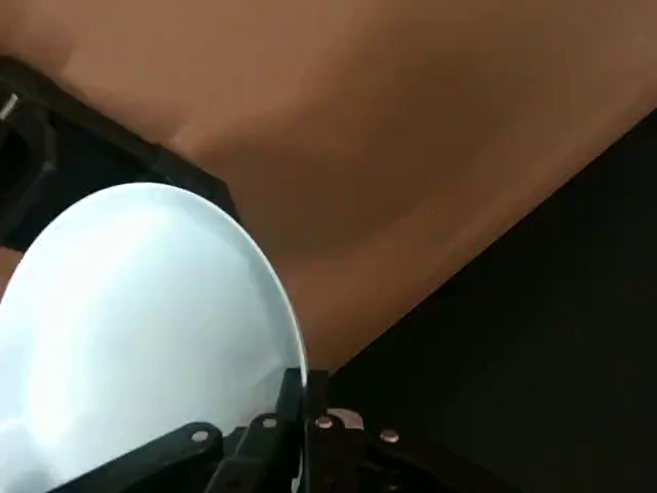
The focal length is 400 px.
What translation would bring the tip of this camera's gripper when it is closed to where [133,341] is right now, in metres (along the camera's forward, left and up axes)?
(0.016, 0.077, 0.014)

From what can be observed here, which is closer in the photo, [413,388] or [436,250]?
[436,250]

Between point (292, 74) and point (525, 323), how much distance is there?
426 millimetres

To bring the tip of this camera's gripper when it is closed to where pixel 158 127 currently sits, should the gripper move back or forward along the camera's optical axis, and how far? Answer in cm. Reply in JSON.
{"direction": "forward", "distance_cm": 11.2}

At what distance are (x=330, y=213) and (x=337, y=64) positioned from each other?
14.4 centimetres

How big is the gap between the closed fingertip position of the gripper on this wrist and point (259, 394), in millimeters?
21

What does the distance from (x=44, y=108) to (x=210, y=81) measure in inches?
3.77

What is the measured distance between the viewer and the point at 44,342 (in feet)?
0.56

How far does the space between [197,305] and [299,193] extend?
205 millimetres

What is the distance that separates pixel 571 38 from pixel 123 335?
0.43 meters

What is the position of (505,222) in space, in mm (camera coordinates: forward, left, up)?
(546, -242, 36)

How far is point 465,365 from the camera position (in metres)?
0.54

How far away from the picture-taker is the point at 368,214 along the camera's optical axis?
41.7 cm

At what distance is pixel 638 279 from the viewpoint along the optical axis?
17.96 inches

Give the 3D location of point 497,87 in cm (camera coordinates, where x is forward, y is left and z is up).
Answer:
(36.6, -15.5, 14.9)

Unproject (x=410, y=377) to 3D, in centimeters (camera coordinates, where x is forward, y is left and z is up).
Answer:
(57.9, -11.7, -18.9)

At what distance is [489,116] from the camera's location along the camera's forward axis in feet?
1.27

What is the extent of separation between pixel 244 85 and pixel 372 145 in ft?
0.42

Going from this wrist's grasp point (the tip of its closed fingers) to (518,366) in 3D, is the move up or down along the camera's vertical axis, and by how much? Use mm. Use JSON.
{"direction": "down", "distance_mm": 95}

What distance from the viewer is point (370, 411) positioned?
598 mm

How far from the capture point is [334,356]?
620 mm

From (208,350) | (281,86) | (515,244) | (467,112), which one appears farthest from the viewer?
(515,244)

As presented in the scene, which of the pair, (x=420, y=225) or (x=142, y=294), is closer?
(x=142, y=294)

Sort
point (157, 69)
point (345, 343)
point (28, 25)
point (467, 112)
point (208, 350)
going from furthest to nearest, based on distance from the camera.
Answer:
point (345, 343) → point (467, 112) → point (157, 69) → point (28, 25) → point (208, 350)

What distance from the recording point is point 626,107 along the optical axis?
0.47 meters

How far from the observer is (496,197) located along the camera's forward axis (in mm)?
494
